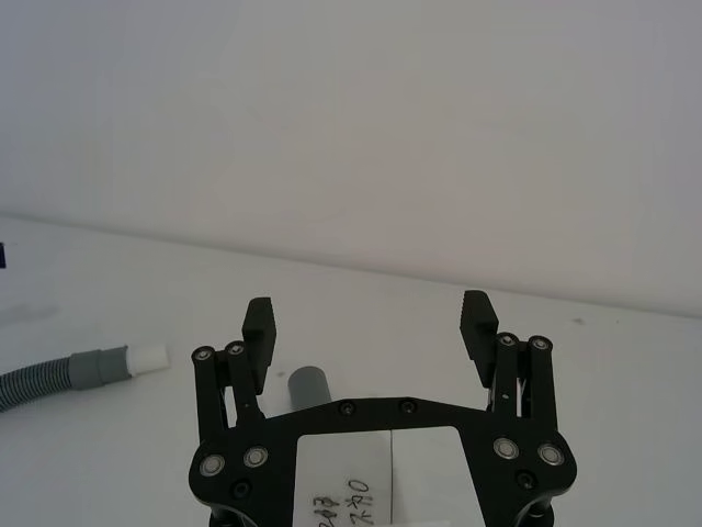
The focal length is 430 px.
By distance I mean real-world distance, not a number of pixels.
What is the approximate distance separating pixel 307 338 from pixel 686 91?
0.349 metres

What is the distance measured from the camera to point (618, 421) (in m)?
0.303

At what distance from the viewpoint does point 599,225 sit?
382mm

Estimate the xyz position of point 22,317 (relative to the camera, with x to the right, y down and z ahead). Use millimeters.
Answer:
(-284, 47, 367)

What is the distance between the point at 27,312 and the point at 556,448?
0.429 meters

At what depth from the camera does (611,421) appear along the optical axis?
0.995ft

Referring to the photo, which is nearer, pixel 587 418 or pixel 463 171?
pixel 587 418

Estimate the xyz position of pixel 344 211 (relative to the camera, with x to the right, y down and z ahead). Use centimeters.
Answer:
(-0.8, -5.3, 43.9)

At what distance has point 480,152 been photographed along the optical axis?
376 millimetres

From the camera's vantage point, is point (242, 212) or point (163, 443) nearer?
point (163, 443)

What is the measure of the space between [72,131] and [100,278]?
0.180m

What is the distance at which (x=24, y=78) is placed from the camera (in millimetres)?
451

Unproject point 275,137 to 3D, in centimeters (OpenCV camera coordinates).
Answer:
(-7.5, -12.2, 41.9)

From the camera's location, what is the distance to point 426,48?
1.131 feet

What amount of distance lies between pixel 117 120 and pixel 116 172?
2.52 inches

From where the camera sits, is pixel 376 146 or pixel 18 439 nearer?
pixel 18 439

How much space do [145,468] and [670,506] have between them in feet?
1.036

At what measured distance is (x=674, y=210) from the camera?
36.2 centimetres

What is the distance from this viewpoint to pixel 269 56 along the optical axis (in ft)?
1.249

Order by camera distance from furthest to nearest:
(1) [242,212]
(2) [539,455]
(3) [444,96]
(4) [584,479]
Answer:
(1) [242,212] → (3) [444,96] → (4) [584,479] → (2) [539,455]

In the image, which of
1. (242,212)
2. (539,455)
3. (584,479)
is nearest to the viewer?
(539,455)

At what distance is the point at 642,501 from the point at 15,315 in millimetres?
489

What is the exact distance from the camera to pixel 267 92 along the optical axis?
399mm
